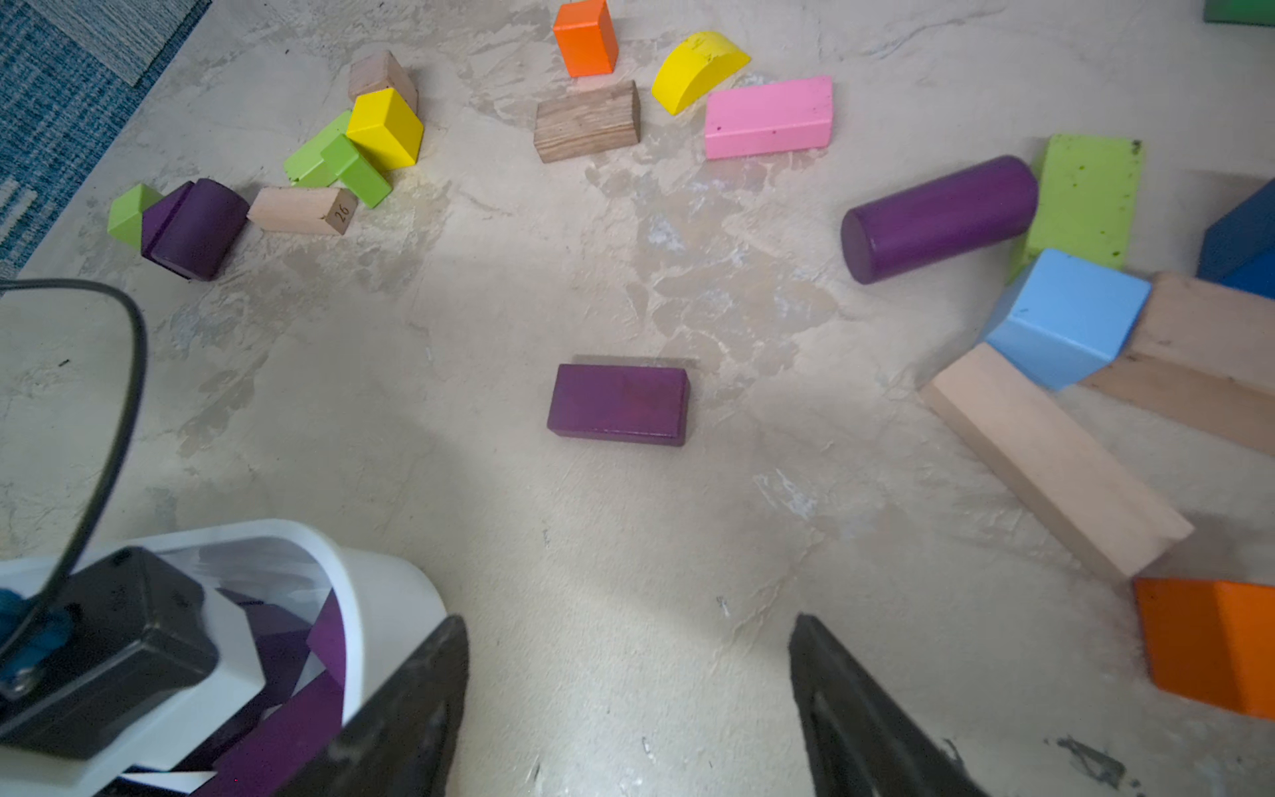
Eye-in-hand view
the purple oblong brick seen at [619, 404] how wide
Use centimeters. 3.1
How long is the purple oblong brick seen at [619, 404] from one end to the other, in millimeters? 60
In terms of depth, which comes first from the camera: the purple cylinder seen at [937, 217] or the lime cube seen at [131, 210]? purple cylinder
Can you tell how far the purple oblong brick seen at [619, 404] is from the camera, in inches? 7.6
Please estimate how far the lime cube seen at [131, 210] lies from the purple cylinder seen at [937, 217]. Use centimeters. 49.7
